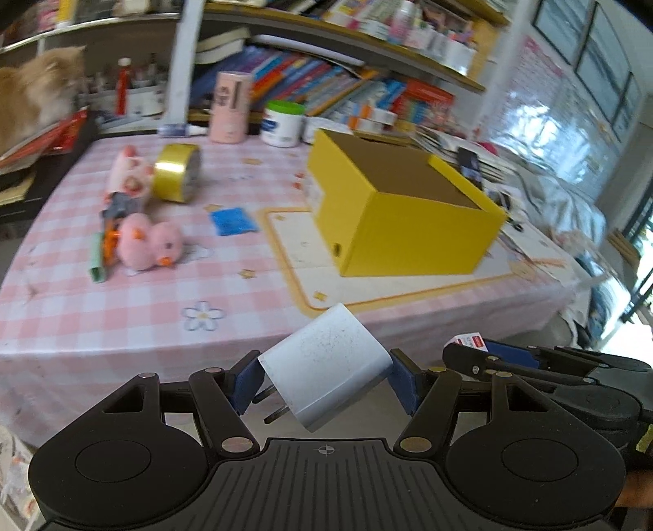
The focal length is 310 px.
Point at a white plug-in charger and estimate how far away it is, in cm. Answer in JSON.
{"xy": [327, 366], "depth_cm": 12.1}
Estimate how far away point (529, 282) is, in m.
0.52
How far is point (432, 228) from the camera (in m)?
0.35
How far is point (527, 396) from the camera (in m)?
0.07
